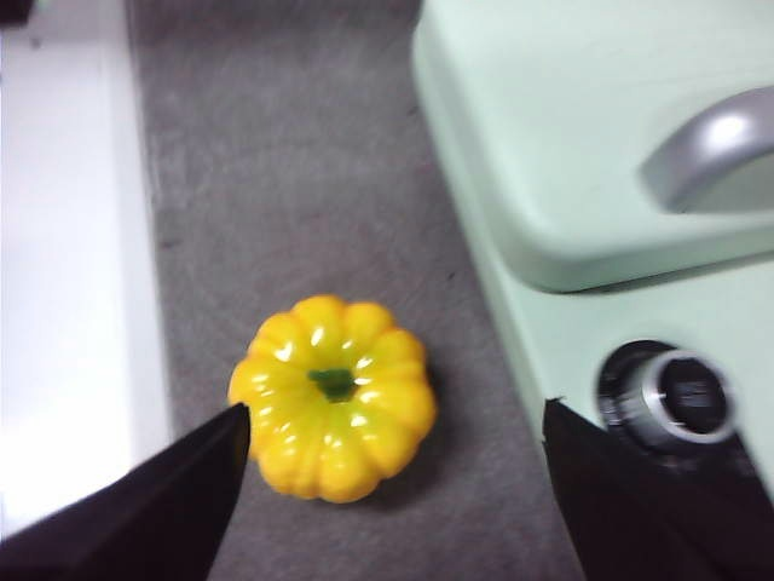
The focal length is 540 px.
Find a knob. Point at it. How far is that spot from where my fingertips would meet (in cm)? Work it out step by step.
Where the fingertips would meet: at (401, 419), depth ~ 12.3 cm
Knob: at (675, 406), depth ~ 18.1 cm
Ahead = object depth - fingertip depth = 18.1 - 12.3 = 5.8 cm
Right of the fingertips ~ 9.1 cm
Down from the fingertips ~ 0.9 cm
Straight-line distance = sqrt(ahead**2 + right**2 + down**2) = sqrt(5.8**2 + 9.1**2 + 0.9**2) = 10.8 cm
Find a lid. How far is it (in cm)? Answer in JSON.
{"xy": [573, 99], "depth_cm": 21.4}
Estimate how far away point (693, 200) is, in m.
0.19
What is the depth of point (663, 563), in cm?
7.7
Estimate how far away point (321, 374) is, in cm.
20.2
